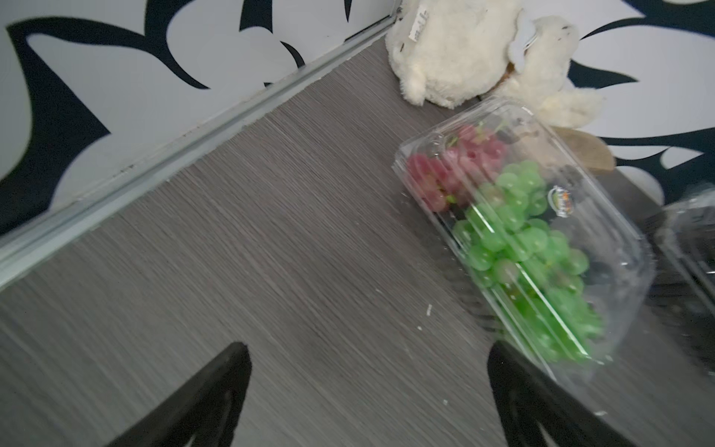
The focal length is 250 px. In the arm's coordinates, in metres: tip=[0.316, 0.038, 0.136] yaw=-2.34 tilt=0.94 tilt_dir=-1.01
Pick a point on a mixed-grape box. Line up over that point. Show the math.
Mixed-grape box: pixel (557, 259)
Spot straight below the gripper: (319, 346)
Error right in the image ≈ 0.159 m
Error up in the image ≈ 0.055 m
Image right, in the arm's axes = (cos(yaw), sin(yaw)) = (cos(-2.34), sin(-2.34)) = (-0.696, -0.718)
Image up, in the arm's axes = (-sin(yaw), cos(yaw)) = (0.718, -0.696)
Move = error right × image right + error up × image up = 0.159 × (-0.696, -0.718) + 0.055 × (0.718, -0.696) = (-0.071, -0.152) m
Goal = tip + move = (0.316, 0.038) + (-0.071, -0.152) = (0.245, -0.114) m
Length of the move = √((-0.071)² + (-0.152)²) = 0.168 m
Lined up before the move (within 0.02 m)? 0.168 ≥ 0.02, so no
